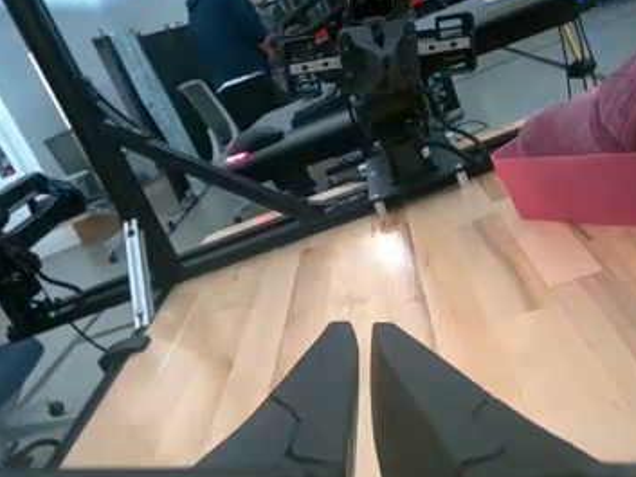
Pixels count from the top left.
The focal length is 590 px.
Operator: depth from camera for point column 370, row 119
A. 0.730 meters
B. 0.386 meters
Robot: A
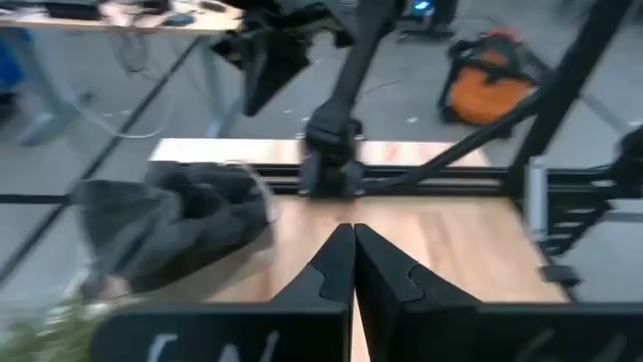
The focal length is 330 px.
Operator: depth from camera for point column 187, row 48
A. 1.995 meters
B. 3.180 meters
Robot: B
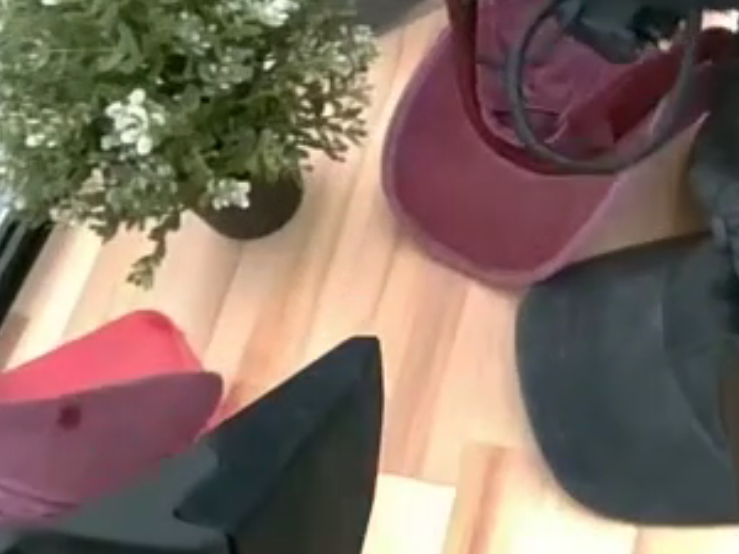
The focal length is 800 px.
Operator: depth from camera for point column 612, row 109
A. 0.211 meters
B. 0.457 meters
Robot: B
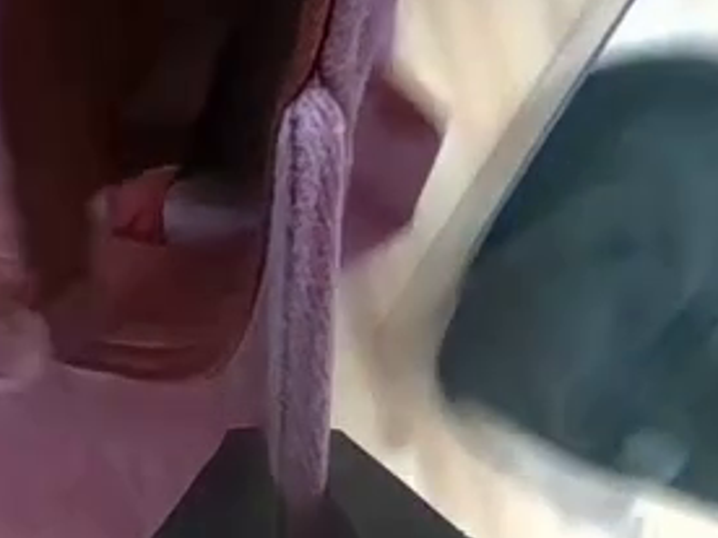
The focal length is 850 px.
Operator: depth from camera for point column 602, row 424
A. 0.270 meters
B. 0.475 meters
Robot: A
